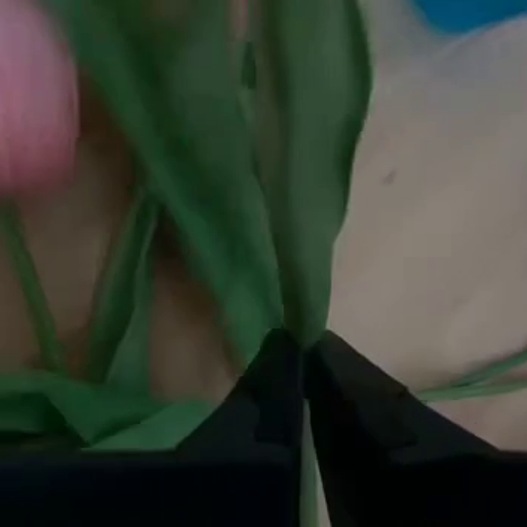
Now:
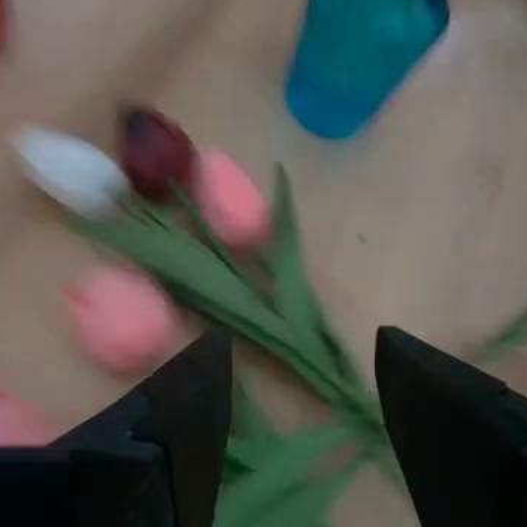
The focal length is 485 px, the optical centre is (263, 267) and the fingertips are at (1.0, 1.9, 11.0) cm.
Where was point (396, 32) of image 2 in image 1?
out of view
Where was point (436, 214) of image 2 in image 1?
[475, 204]
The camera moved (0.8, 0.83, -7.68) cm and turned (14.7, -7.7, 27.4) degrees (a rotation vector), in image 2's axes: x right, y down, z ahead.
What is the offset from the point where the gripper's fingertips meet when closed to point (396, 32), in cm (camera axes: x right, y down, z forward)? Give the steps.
Match in image 1: out of view, so can't triangulate
Depth by eye ≈ 21.0 cm
Right of the camera = (x - centre x) * depth / focal length = (396 - 263) * 21.0 / 485 = 5.8 cm
Down from the camera = (y - centre y) * depth / focal length = (32 - 267) * 21.0 / 485 = -10.2 cm
Offset = (right, down, depth) - fingertips = (5.8, -10.2, 21.0) - (1.0, 1.9, 11.0) = (4.8, -12.1, 10.0) cm
If I closed now, would that point be between the fingertips? no
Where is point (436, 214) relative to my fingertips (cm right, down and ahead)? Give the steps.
Match in image 1: (475, 204)
Lens distortion: small
With the camera's turn undone = (475, 204) rotated by (-14.7, 7.7, -27.4) degrees = (522, 214)
Parallax in x = 522 - 436 = 86 px
Pixels from centre = 522 - 263 = 259 px
Depth = (focal length * move right - pixels from centre * move ahead) / parallax = (485 * 0.8 - 259 * (-7.68)) / 86 = (388 - (-1989.12)) / 86 = 2377.12 / 86 = 27.6 cm
Right of the camera = (x - centre x) * depth / focal length = (436 - 263) * 27.6 / 485 = 9.8 cm
Down from the camera = (y - centre y) * depth / focal length = (214 - 267) * 27.6 / 485 = -3.0 cm
Offset = (right, down, depth) - fingertips = (9.8, -3.0, 27.6) - (1.0, 1.9, 11.0) = (8.8, -4.9, 16.6) cm
If I closed now, would that point be between the fingertips? no
